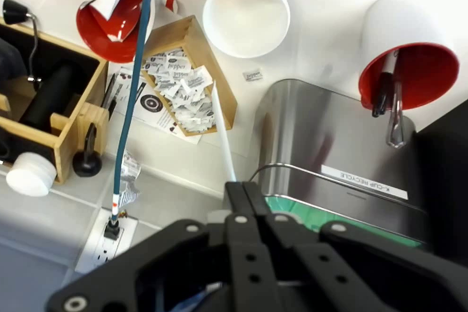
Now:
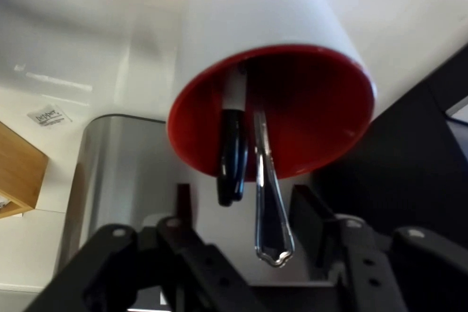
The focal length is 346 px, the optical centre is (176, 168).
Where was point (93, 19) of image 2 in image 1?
[310, 24]
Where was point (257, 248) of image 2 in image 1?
[387, 140]
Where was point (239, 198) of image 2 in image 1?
[383, 113]
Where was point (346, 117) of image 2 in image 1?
[445, 80]
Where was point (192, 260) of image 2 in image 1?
on the gripper
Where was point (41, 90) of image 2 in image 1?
[259, 60]
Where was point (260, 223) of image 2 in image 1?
[390, 128]
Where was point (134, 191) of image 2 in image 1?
[306, 121]
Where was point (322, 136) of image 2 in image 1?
[431, 90]
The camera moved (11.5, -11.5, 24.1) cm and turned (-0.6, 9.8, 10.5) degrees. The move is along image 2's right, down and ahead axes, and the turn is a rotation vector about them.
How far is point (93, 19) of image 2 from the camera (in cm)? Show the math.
Same point in image 1: (310, 24)
Lens distortion: small
With the camera's turn undone = (310, 24) rotated by (0.6, -9.8, -10.5) degrees = (219, 10)
Shift in x = 219 − 93 = 126 px
Pixels from centre = 219 − 176 = 43 px
Depth = (focal length × move right − pixels from centre × move ahead) ÷ shift = (346 × 11.5 − 43 × 24.1) ÷ 126 = (3979 − 1036.3) ÷ 126 = 2942.7 ÷ 126 = 23.4 cm
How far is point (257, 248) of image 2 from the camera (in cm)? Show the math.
Same point in image 1: (387, 140)
Lens distortion: small
With the camera's turn undone = (387, 140) rotated by (0.6, -9.8, -10.5) degrees = (305, 109)
Shift in y = 109 − 248 = -139 px
Pixels from centre = 109 − 168 = -59 px
Depth = (focal length × move down − pixels from centre × move ahead) ÷ shift = (346 × (-11.5) − (-59) × 24.1) ÷ (-139) = (-3979 − (-1421.9)) ÷ (-139) = -2557.1 ÷ (-139) = 18.4 cm
